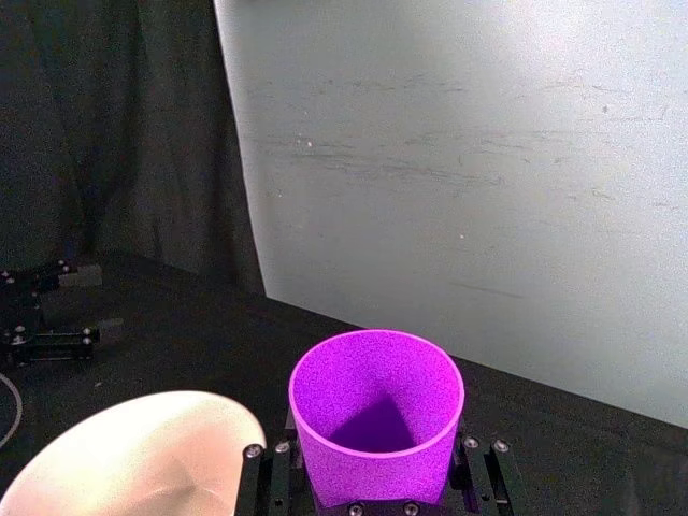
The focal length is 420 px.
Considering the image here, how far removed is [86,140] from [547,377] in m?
0.937

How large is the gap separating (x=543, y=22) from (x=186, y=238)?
757 mm

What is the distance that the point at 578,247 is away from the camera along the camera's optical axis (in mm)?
631

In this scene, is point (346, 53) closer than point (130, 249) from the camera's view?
Yes

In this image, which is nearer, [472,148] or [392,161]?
[472,148]

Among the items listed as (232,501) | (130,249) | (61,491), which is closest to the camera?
(61,491)

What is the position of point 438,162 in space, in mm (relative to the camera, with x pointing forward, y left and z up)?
(709, -159, 161)

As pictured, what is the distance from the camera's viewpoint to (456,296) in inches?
30.25

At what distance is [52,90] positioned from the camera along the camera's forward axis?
0.731 meters

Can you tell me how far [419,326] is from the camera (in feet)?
2.736

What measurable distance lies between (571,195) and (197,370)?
0.558m

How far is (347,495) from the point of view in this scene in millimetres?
117

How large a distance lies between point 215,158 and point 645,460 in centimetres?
81.8

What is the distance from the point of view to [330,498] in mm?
123

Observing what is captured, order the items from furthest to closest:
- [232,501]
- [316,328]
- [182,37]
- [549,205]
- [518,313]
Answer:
[182,37], [518,313], [549,205], [316,328], [232,501]

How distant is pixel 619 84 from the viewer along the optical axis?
0.544 m

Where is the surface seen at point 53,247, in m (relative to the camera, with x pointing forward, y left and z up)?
(0.789, 0.545, 0.021)

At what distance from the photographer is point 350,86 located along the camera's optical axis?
756 mm

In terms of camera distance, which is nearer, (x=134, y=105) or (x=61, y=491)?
(x=61, y=491)

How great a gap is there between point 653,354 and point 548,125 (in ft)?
1.223

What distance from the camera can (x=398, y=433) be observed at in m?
0.162

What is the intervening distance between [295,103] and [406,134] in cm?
25.0

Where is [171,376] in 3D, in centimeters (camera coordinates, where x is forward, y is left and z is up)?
(44.4, 18.1, -12.4)
